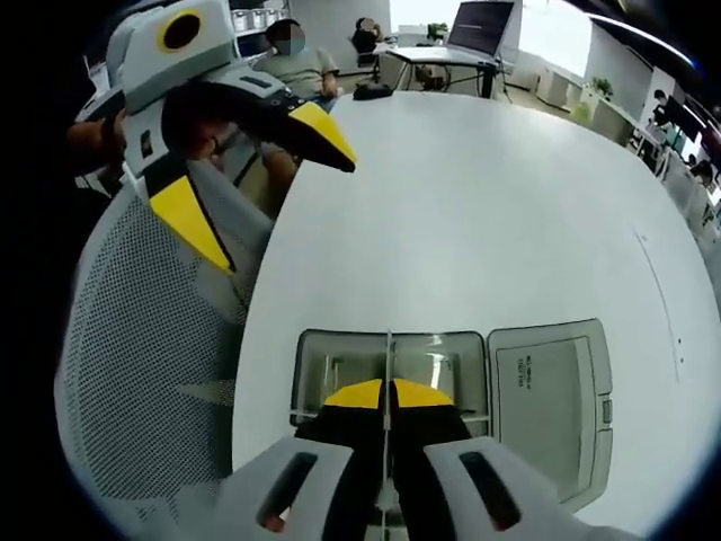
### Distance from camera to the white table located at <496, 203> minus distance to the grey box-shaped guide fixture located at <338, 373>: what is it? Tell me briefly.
The white table located at <496, 203> is farther by 8.9 cm.

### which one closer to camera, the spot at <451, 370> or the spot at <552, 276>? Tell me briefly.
The spot at <451, 370> is closest.

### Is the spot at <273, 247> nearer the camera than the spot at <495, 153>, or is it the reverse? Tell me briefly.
Should be the spot at <273, 247>.

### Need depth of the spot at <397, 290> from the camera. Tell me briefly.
21.1 cm.

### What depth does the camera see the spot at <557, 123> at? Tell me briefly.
Roughly 44.3 cm from the viewpoint.

